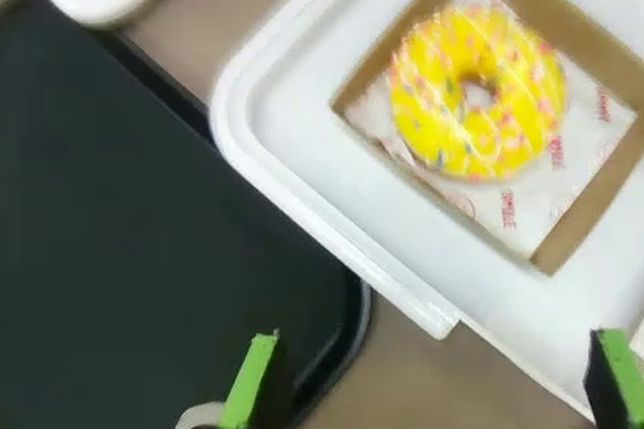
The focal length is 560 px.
Q1. Where along the depth axis is the small brown cardboard tray near (541, 6), counting from the camera?
A) 28 centimetres
B) 50 centimetres
C) 155 centimetres
D) 88 centimetres
A1. A) 28 centimetres

Q2. Depth estimate for the yellow donut, please.
A) 129 centimetres
B) 46 centimetres
C) 27 centimetres
D) 77 centimetres
A2. C) 27 centimetres

Q3. how far is the yellow donut near (479, 45) from the small brown cardboard tray near (541, 6) in real life
A) 4 centimetres
B) 8 centimetres
A3. A) 4 centimetres

Q4. What's the actual width across the yellow donut?
A) 15 centimetres
B) 9 centimetres
A4. B) 9 centimetres

